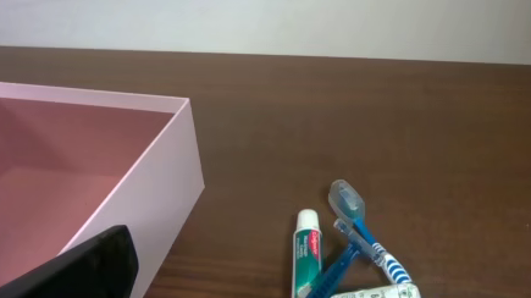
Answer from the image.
To center on the blue toothbrush at (346, 200), the arm must translate right.
The toothpaste tube at (308, 237) sits eight inches from the gripper's fingertips.
The axial distance from the jaws to the blue toothbrush at (346, 200) is seven inches.
